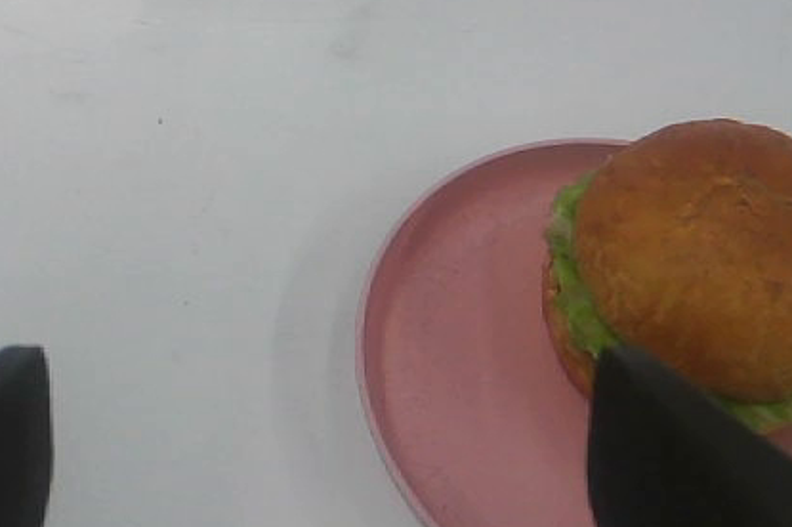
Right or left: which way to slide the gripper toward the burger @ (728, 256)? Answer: Right
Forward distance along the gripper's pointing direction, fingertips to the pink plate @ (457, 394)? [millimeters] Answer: 207mm
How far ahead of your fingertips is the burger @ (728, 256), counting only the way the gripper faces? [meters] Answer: 0.169m
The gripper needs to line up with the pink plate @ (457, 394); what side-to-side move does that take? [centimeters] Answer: 5.5cm right
